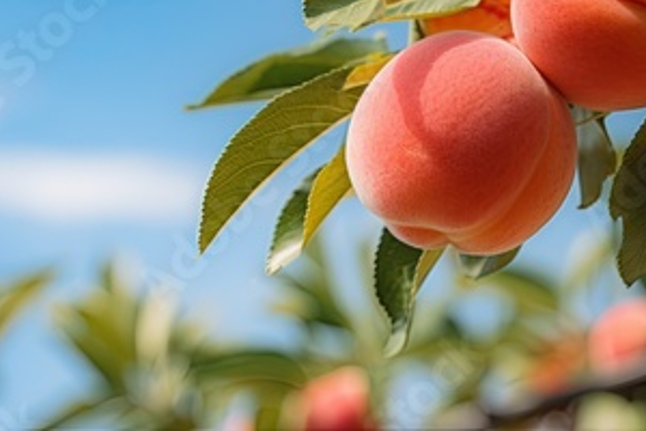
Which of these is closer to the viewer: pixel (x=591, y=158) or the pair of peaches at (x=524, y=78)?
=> pair of peaches at (x=524, y=78)
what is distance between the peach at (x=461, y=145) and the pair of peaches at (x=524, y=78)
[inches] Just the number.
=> 1.1
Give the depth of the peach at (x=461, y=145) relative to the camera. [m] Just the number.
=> 0.588
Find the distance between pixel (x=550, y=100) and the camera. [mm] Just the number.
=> 594
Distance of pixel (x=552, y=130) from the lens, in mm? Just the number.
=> 594
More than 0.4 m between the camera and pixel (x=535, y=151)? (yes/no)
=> yes
